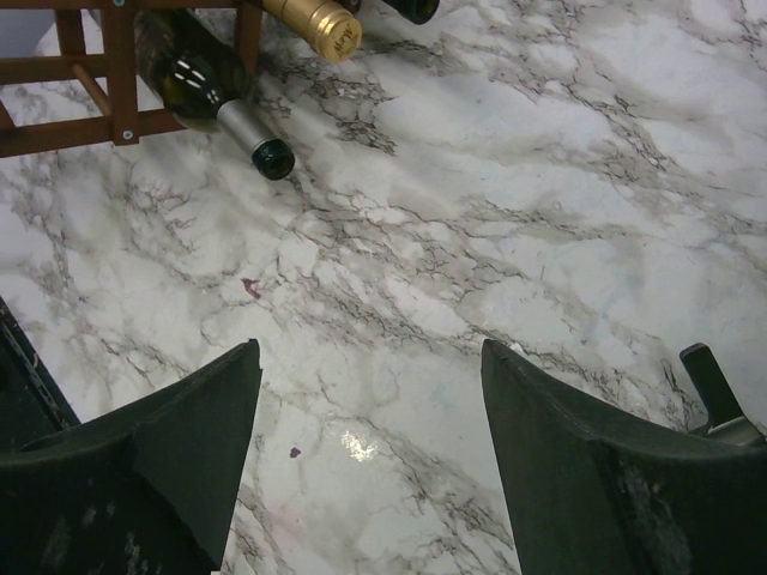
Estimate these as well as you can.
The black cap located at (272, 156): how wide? Approx. 1.1 inches.
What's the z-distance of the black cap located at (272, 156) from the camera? Approx. 13.0 inches.
